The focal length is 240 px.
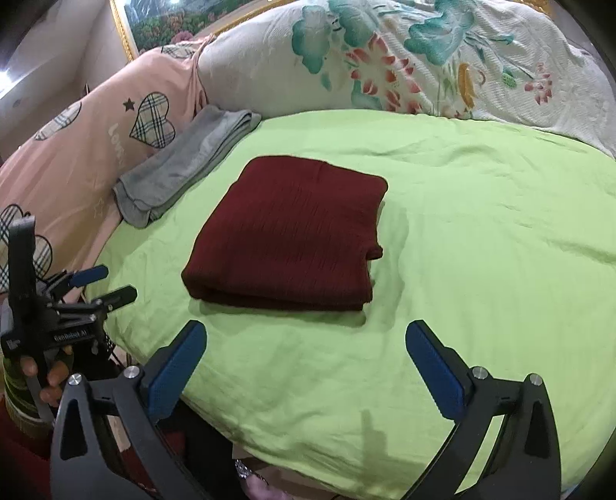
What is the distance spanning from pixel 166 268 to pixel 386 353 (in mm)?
368

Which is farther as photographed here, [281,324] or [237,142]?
[237,142]

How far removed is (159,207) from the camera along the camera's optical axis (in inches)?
19.72

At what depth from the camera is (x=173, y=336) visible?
0.884 feet

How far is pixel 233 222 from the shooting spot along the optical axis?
10.73 inches

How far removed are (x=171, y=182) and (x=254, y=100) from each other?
0.382 m

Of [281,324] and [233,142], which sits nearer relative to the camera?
[281,324]

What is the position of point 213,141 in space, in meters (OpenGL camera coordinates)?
(-0.266, 0.329, -0.601)

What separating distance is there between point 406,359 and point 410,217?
8.00 inches

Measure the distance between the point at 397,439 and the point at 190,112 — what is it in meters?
1.008

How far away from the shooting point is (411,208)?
324mm

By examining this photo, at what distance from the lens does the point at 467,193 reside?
30.4 cm

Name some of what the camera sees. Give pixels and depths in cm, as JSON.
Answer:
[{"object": "green bed", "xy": [481, 238], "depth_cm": 24.2}, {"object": "folded maroon garment", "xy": [288, 238], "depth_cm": 25.3}]

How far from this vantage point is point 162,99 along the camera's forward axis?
1.837 ft

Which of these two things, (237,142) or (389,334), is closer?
(389,334)

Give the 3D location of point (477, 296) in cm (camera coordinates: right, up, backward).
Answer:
(18.0, -4.5, -19.6)

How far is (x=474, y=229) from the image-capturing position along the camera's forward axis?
0.256m

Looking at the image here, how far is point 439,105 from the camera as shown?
1.470 feet
